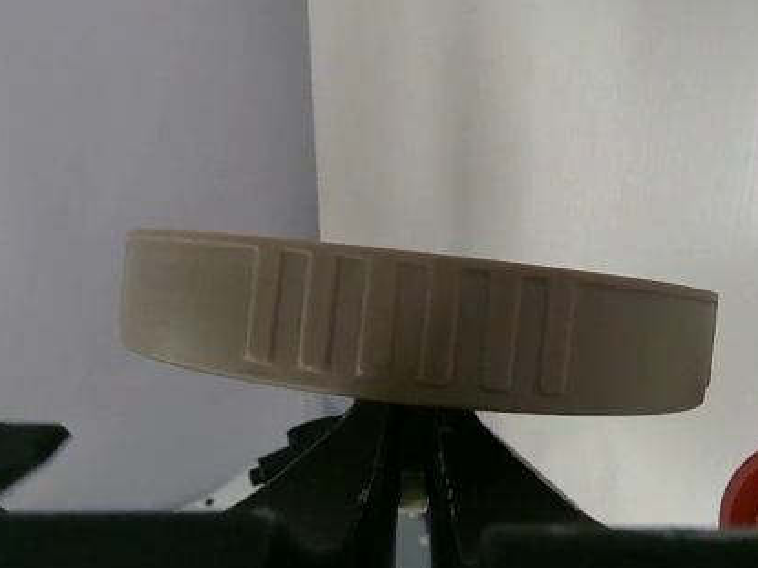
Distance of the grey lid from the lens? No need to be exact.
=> 9 cm.
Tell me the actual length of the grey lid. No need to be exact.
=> 9 cm.
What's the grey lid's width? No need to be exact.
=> 2 cm.
